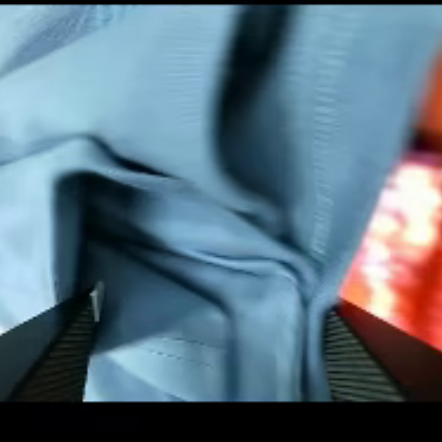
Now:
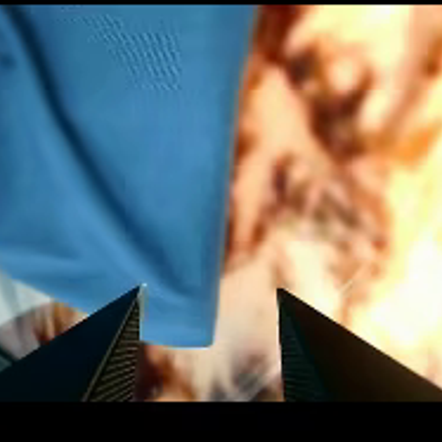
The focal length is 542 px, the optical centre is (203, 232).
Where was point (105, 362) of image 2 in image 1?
on the gripper
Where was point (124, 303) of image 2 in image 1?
on the gripper
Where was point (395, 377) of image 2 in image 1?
on the gripper
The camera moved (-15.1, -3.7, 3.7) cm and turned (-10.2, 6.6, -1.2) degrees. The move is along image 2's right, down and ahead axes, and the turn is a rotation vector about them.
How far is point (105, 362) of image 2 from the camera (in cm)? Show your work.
Match in image 1: it moves with the camera, so can't triangulate
Depth ~ 14.9 cm
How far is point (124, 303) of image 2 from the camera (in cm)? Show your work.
Match in image 1: it moves with the camera, so can't triangulate
Depth ~ 18.0 cm
